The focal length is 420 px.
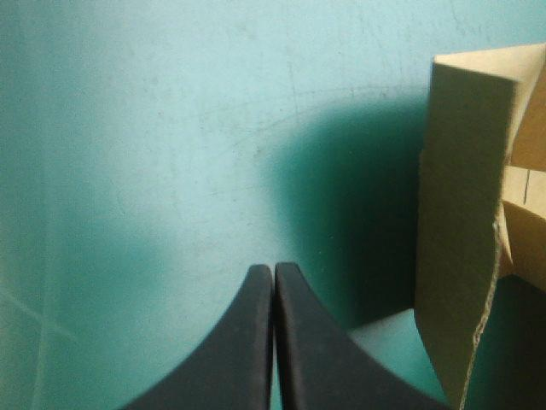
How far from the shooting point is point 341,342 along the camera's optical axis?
0.08m

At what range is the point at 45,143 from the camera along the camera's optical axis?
236mm

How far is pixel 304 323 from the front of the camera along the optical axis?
0.277 feet

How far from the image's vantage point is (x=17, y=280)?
0.23m

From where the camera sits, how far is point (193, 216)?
264 mm

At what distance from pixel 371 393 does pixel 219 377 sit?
23mm

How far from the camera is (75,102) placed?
244mm

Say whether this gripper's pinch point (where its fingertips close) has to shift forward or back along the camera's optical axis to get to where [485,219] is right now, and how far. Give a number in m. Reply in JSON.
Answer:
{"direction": "forward", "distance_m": 0.089}

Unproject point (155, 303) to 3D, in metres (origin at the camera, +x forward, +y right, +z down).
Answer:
(0.252, -0.068, 0.071)

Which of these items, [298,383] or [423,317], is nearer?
[298,383]

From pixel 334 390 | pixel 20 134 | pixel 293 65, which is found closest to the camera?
pixel 334 390

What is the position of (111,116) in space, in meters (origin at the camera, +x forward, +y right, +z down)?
(0.251, -0.093, -0.040)

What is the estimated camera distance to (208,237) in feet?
0.88

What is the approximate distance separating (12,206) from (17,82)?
0.07m

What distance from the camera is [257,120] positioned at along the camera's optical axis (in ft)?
0.94

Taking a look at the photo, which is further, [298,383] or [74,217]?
[74,217]

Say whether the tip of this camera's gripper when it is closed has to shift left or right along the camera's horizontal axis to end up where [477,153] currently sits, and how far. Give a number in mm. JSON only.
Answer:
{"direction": "right", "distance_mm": 100}

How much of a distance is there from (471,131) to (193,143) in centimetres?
15.9

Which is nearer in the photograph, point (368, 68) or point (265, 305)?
point (265, 305)

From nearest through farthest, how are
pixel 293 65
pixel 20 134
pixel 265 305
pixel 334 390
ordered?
1. pixel 334 390
2. pixel 265 305
3. pixel 20 134
4. pixel 293 65

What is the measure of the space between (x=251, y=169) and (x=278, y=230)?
0.04 m

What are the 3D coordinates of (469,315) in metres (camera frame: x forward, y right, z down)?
(0.233, 0.110, 0.072)

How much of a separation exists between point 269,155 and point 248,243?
0.200 feet

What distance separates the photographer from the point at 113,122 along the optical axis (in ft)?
0.82

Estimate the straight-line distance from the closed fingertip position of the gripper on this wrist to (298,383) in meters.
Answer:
0.06

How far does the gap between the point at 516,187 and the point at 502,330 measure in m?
0.12

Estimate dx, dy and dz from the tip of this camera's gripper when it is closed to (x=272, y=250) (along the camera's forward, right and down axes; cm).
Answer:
(16.2, 0.0, 1.3)
